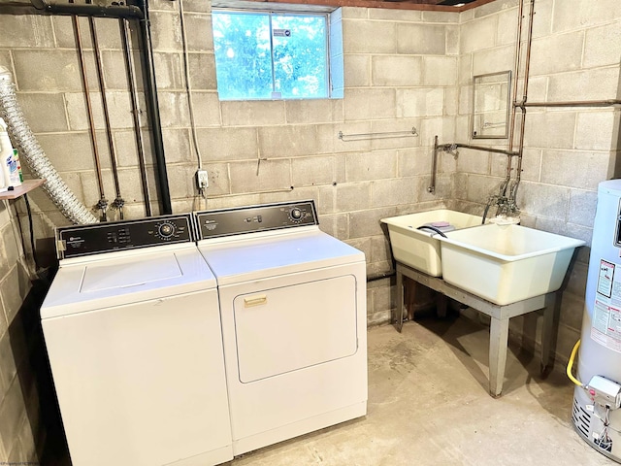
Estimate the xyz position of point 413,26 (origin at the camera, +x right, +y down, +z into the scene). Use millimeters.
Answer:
(669, -1335, 2781)

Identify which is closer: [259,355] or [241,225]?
[259,355]

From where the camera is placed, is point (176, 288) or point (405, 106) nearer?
point (176, 288)

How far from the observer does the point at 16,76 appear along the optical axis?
2.03 metres

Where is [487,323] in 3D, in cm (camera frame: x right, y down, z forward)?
(126, 64, 305)

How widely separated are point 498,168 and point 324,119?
3.82 feet

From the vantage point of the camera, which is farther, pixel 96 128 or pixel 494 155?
pixel 494 155

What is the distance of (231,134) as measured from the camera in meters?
2.46

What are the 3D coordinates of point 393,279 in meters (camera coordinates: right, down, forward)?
(0.60, 0.34, 3.13)

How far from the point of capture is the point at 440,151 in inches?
120

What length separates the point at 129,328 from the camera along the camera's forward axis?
1604 millimetres

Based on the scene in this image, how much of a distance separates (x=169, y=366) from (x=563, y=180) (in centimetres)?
222

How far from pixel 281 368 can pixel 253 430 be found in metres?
0.31

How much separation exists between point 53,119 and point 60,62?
28 cm

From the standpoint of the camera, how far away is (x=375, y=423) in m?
2.14

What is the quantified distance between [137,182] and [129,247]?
16.8 inches

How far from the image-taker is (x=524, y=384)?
7.84 feet

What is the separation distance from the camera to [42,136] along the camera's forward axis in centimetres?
213

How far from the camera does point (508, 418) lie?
2135mm

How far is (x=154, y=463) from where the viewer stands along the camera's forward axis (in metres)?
1.77

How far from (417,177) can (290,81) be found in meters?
1.09

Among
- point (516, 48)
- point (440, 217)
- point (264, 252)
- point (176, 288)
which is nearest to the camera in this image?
point (176, 288)

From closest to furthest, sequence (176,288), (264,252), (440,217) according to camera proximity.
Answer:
(176,288) < (264,252) < (440,217)
